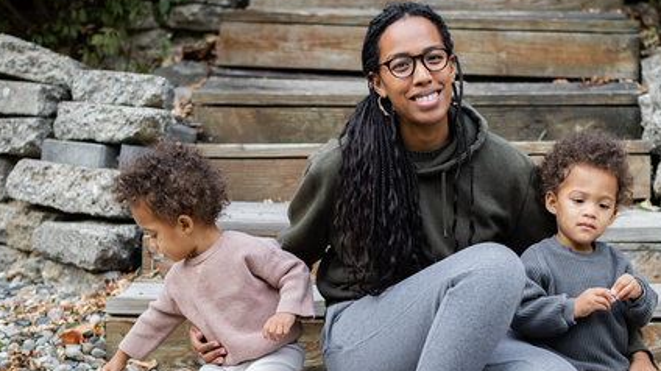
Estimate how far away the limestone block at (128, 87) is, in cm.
381.4
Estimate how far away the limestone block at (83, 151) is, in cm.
382.1
